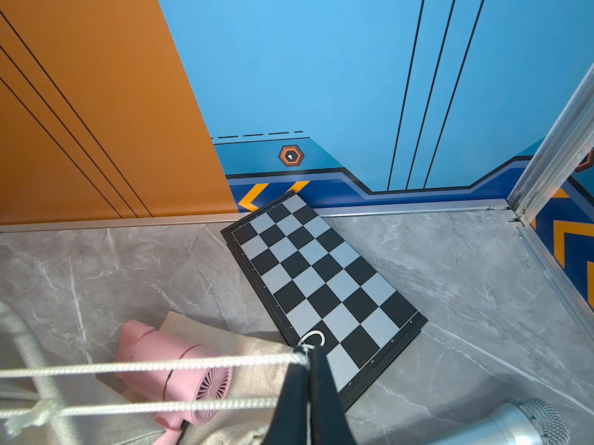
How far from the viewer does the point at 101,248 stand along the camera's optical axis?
20.29 inches

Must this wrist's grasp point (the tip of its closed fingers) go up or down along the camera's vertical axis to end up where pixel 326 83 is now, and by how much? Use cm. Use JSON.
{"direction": "up", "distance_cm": 24.2}

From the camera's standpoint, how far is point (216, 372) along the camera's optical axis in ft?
0.96

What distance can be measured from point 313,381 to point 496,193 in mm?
587

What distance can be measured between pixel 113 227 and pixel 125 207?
0.05 meters

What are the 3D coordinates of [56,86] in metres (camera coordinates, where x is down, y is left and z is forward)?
(-0.195, 0.368, 0.398)

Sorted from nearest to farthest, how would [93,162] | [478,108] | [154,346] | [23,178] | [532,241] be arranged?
[154,346], [478,108], [532,241], [93,162], [23,178]

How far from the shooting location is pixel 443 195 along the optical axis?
50.2 centimetres

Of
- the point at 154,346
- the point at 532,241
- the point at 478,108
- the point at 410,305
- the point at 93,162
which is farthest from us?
the point at 93,162

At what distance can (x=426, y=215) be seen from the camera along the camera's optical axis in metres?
0.47

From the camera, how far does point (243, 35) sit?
332 mm

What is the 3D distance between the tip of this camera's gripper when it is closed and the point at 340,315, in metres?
0.26

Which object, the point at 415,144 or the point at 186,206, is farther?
the point at 186,206

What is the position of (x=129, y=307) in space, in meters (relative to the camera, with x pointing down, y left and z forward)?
(0.130, 0.272, 0.426)

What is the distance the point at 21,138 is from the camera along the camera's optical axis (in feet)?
1.54

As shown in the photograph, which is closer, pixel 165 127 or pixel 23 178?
pixel 165 127

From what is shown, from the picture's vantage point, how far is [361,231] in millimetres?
468

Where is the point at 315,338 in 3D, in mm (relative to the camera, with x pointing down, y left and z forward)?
(138, -24, 322)

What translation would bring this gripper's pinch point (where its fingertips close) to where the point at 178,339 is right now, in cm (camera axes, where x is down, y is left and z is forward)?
(8.5, 15.1, 22.1)

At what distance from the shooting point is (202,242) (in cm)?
49.7

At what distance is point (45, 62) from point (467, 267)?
0.70 m

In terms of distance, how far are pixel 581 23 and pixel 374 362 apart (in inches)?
18.46

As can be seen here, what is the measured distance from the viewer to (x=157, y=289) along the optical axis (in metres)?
0.44

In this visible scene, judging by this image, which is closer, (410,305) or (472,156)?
(410,305)

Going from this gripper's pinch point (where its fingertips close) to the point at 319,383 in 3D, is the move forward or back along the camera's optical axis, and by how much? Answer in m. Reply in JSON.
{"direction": "back", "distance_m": 0.019}

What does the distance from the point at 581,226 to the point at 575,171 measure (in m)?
0.09

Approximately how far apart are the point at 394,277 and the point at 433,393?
5.92 inches
